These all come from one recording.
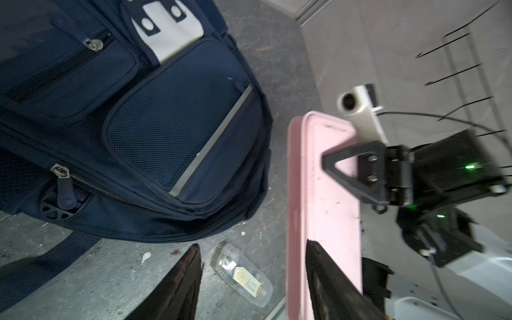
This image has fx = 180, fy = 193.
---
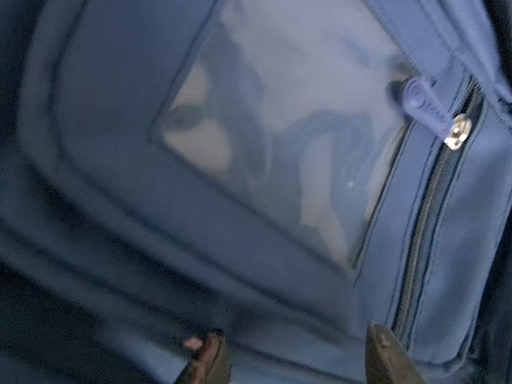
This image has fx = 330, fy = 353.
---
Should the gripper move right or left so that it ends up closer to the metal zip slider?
right
